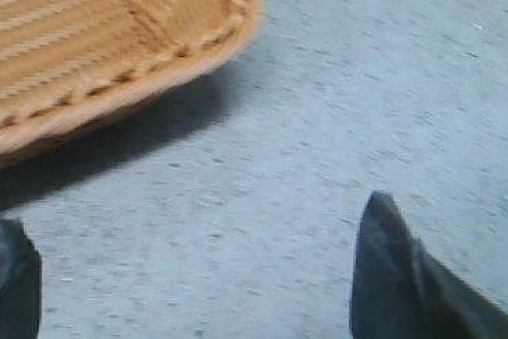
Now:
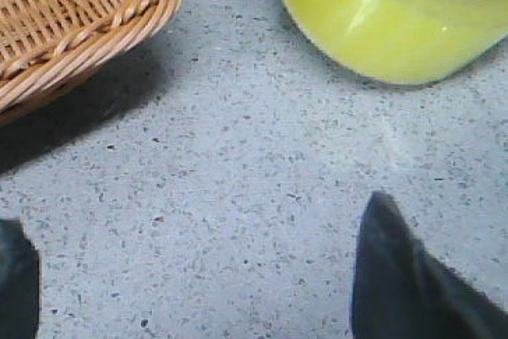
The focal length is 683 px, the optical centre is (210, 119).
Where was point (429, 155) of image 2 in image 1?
[482, 191]
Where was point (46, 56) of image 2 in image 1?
[129, 75]
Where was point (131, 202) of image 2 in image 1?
[192, 218]
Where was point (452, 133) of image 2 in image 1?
[506, 171]
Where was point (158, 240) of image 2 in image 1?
[215, 255]
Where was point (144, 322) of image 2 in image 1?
[198, 332]
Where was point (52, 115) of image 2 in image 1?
[120, 131]
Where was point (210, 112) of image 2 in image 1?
[269, 137]
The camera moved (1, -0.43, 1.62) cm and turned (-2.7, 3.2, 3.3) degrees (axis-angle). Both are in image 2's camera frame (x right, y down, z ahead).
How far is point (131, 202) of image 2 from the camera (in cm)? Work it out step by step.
In image 1: (192, 218)
Lens distortion: small
With the camera's turn undone = (192, 218) rotated by (2.7, -3.2, -3.3) degrees = (159, 188)
Disparity in x = 159 - 131 = 28 px
Pixels from centre = 159 - 210 = -51 px
Depth = (focal length * move right - pixels from centre * move ahead) / disparity = (683 * 1 - (-51) * 1.62) / 28 = (683 - (-82.62)) / 28 = 765.62 / 28 = 27.3 cm
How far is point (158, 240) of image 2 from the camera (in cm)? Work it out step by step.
In image 1: (215, 255)
Lens distortion: small
With the camera's turn undone = (215, 255) rotated by (2.7, -3.2, -3.3) degrees = (184, 223)
Disparity in x = 184 - 158 = 26 px
Pixels from centre = 184 - 210 = -26 px
Depth = (focal length * move right - pixels from centre * move ahead) / disparity = (683 * 1 - (-26) * 1.62) / 26 = (683 - (-42.12)) / 26 = 725.12 / 26 = 27.9 cm
